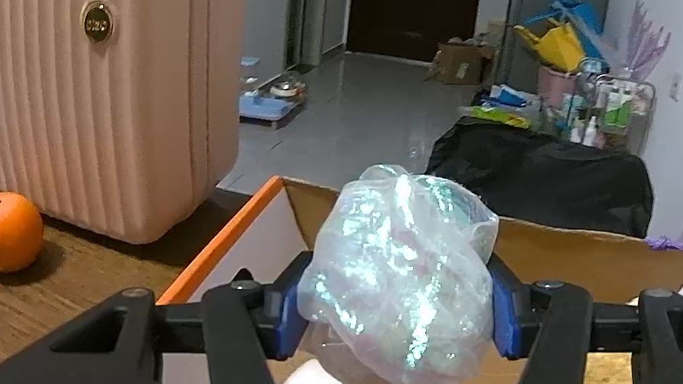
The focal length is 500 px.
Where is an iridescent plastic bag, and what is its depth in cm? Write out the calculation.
Position in the image: (396, 276)
Opposite edges: (312, 260), (491, 305)
Apparent size = √((491 - 312)² + (305 - 260)²) = 185 px
Real size ≈ 4.4 cm
Distance from the camera = focal length × real size / apparent size = 500 × 4.4 / 185 = 11.9 cm
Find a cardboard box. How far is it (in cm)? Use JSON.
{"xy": [276, 225], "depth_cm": 32.4}
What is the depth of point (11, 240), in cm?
27.0
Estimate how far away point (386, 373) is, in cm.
10.6
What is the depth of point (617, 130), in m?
1.675
